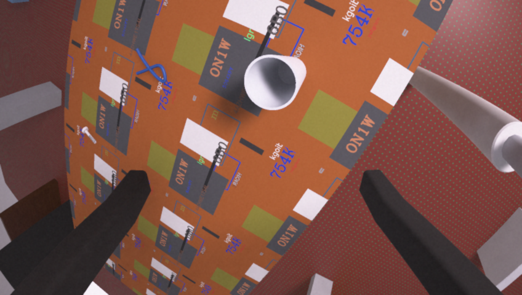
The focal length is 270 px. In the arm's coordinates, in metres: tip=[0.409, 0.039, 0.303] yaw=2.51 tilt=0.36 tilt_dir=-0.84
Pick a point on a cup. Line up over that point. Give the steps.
Cup: pixel (274, 80)
Going straight down, the gripper lands at: (331, 71)
Offset right in the image ≈ -0.081 m
Offset up in the image ≈ -0.018 m
Image right, in the arm's axes = (cos(yaw), sin(yaw)) = (cos(2.51), sin(2.51)) = (-0.807, 0.590)
Image up, in the arm's axes = (-sin(yaw), cos(yaw)) = (-0.590, -0.807)
Move = offset right × image right + offset up × image up = -0.081 × (-0.807, 0.590) + (-0.018) × (-0.590, -0.807) = (0.076, -0.033) m
New position = tip + move = (0.409, 0.039) + (0.076, -0.033) = (0.485, 0.006) m
Length of the move = √(0.076² + (-0.033)²) = 0.083 m
Lined up before moving (within 0.02 m)? 0.083 ≥ 0.02, so no
